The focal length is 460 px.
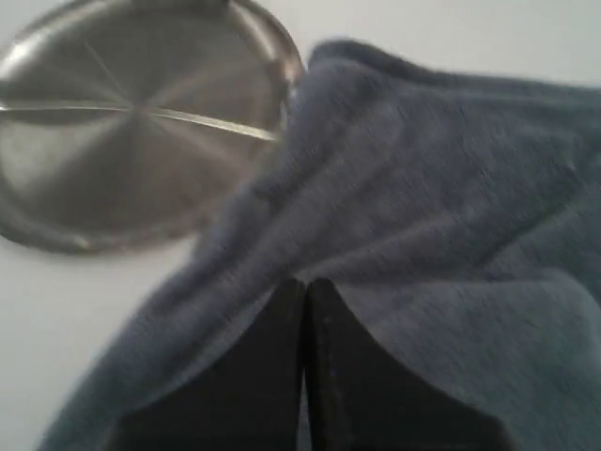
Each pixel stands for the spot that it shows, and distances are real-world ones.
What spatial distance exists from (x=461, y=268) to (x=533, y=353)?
79 mm

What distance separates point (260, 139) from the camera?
342mm

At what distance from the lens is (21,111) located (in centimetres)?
36.3

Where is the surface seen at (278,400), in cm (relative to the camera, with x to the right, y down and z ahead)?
(-0.3, 2.6, 6.3)

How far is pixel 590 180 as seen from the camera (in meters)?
0.317

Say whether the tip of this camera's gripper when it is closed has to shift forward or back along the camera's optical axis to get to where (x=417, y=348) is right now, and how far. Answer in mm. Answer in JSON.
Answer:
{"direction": "forward", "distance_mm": 94}

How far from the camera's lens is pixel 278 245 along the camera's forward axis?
293 millimetres

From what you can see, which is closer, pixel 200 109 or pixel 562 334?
pixel 562 334

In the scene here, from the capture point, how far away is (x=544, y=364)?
0.214 metres

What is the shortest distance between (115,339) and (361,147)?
0.203 meters

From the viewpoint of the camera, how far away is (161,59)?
15.05 inches

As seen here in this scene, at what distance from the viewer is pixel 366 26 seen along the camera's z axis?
1.327ft

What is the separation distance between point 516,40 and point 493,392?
11.87 inches

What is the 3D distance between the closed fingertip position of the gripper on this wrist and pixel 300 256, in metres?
0.172

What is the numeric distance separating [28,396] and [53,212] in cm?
11.8

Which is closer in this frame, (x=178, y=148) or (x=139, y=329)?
(x=139, y=329)

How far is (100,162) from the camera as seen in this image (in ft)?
1.122

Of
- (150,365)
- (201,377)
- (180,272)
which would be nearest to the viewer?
(201,377)

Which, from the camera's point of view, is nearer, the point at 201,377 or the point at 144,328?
the point at 201,377

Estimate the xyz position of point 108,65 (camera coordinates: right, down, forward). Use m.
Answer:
(-0.157, -0.116, 0.382)

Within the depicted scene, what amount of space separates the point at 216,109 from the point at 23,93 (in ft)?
0.512

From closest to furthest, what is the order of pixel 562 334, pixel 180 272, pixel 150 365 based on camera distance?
pixel 562 334 < pixel 150 365 < pixel 180 272

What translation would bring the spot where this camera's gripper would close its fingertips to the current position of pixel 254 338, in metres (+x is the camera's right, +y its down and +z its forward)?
(-0.010, -0.009, -0.035)

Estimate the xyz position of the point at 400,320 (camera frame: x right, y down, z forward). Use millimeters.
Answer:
(49, 55, 225)

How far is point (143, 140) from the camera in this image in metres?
0.349

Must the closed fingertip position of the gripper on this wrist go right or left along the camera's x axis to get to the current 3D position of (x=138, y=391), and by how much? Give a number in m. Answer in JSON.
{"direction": "left", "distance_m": 0.091}

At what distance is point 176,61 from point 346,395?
0.363 meters
